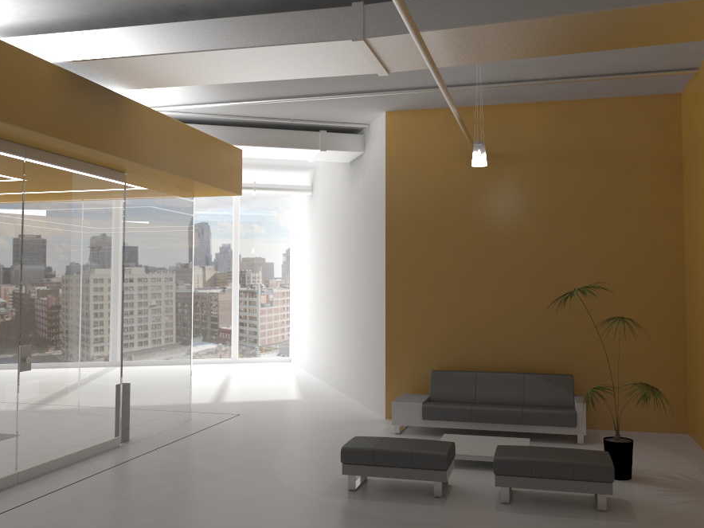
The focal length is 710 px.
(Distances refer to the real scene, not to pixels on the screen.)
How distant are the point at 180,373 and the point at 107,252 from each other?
7.72 feet

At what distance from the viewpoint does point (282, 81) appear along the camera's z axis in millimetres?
8913

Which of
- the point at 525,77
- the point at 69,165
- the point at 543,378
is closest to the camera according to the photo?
the point at 69,165

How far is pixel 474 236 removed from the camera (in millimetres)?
10007

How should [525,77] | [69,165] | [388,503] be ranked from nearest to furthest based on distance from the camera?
[388,503]
[69,165]
[525,77]

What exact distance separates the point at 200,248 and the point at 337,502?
39.8 feet

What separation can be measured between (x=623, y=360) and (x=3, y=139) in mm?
7847

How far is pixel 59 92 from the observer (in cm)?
668

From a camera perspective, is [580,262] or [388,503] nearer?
[388,503]

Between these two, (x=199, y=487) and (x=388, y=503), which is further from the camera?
(x=199, y=487)

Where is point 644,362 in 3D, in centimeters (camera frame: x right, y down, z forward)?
(388, 131, 936)

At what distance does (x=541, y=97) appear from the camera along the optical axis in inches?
378

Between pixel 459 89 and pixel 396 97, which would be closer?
pixel 459 89

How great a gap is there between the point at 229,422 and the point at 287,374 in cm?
546

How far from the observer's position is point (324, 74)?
23.0ft

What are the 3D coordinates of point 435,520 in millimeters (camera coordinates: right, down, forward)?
(680, 2093, 5799)

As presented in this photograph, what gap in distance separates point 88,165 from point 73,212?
0.59 metres

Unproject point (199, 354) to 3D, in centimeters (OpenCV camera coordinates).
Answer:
(-376, 224, 1751)

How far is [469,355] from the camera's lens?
997 cm

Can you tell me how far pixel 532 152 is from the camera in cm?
983

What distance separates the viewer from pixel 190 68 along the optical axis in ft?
22.6

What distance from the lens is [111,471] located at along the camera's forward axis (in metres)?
7.32

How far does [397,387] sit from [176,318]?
3.28 metres
